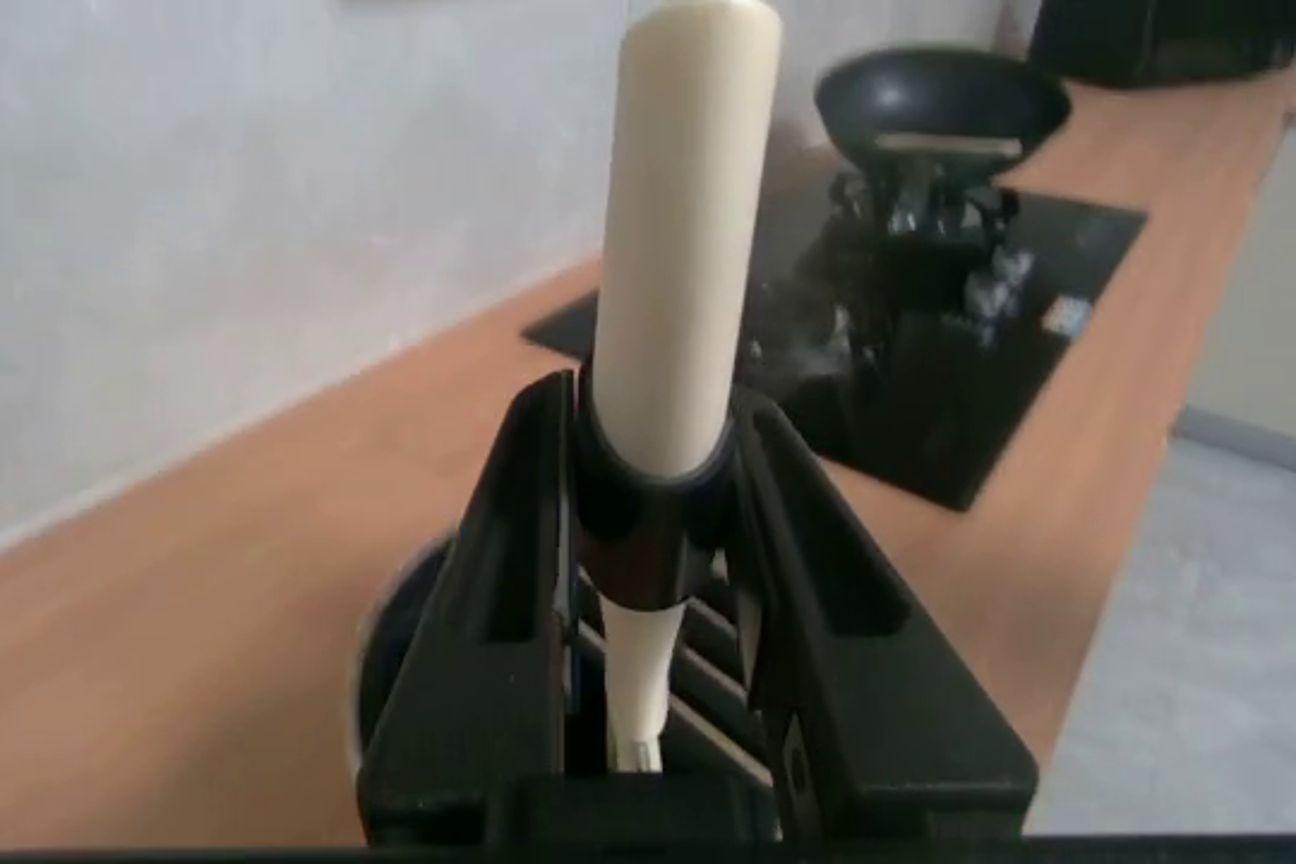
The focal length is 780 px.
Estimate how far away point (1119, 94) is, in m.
1.334
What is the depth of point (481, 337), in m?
0.737
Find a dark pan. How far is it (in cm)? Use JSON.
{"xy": [939, 109], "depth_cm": 97.2}
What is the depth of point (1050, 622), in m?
0.455
